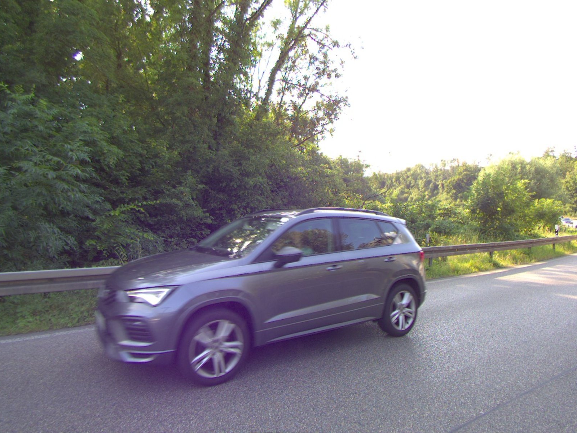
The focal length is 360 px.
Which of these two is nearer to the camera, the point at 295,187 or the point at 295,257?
the point at 295,257

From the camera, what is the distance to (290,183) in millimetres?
17734

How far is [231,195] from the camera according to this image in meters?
17.1

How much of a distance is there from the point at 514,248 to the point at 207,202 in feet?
42.8

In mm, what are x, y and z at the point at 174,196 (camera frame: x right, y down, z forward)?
(-4006, -664, 12343)

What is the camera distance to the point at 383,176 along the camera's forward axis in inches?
995

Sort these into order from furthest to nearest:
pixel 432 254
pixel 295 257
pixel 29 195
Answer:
pixel 29 195, pixel 432 254, pixel 295 257

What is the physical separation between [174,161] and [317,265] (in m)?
11.9

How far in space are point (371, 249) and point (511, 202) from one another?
17.9m

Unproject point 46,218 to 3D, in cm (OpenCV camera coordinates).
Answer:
(-516, 4, 739)

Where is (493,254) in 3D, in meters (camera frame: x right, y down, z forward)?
(8.20, 1.47, 14.51)

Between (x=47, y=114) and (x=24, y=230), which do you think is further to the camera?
(x=47, y=114)

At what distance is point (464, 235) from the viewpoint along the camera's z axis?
1708 centimetres

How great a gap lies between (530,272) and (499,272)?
0.90 metres

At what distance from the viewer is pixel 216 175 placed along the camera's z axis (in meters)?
15.9

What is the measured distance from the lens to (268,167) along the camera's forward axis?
19494 mm

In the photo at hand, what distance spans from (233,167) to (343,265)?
36.8 ft

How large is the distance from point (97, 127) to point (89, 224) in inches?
98.7

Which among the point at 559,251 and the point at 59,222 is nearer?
the point at 59,222

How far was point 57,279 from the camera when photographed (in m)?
4.99

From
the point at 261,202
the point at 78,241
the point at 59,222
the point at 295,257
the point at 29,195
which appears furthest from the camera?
the point at 261,202

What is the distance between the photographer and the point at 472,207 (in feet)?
64.5

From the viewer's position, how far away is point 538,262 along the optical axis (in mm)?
12821
